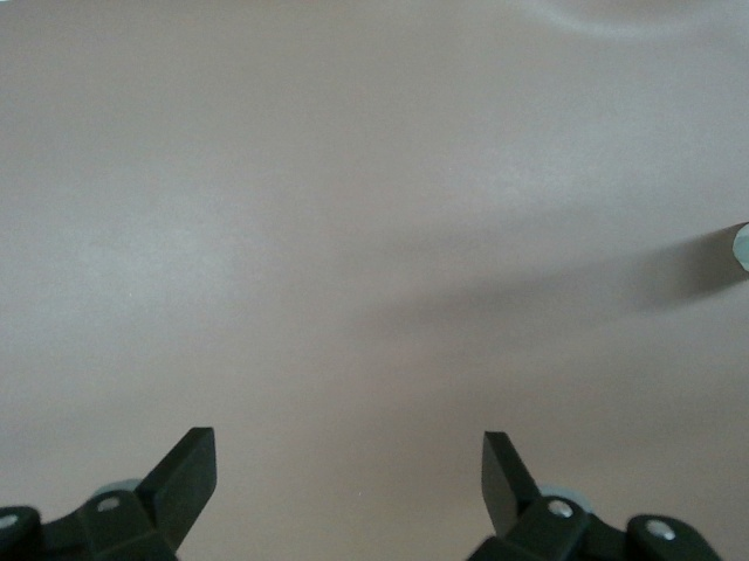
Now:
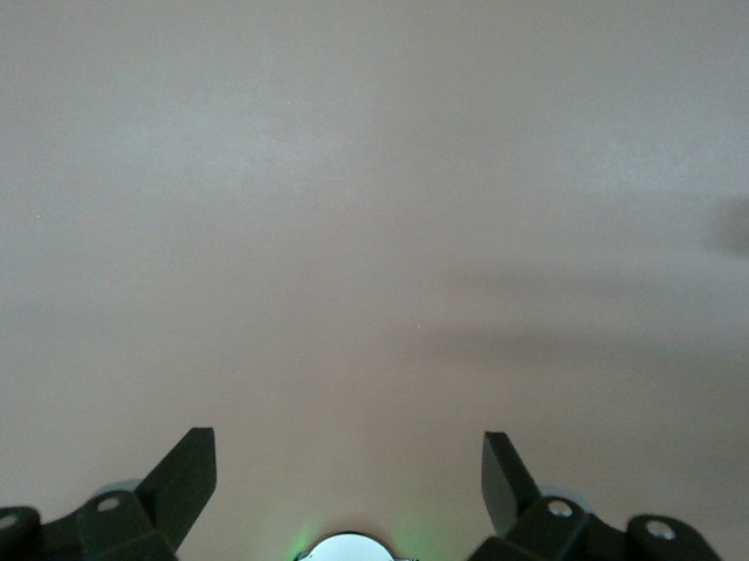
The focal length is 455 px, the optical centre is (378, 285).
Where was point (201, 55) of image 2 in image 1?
[6, 269]
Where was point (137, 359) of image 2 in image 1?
out of view
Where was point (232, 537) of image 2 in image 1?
out of view
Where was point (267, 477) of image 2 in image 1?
out of view
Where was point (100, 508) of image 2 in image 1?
on the gripper
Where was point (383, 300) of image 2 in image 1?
[310, 479]
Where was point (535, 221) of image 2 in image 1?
[451, 340]
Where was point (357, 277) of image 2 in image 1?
[272, 463]
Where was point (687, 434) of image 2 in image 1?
[680, 506]
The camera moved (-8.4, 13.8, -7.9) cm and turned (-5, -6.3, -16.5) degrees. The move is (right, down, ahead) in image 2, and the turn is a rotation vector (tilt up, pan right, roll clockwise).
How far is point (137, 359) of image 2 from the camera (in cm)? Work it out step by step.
Match in image 1: out of view, so can't triangulate
Depth ≈ 66.6 cm
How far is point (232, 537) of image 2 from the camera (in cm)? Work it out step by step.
Match in image 1: out of view, so can't triangulate
Depth ≈ 72.0 cm
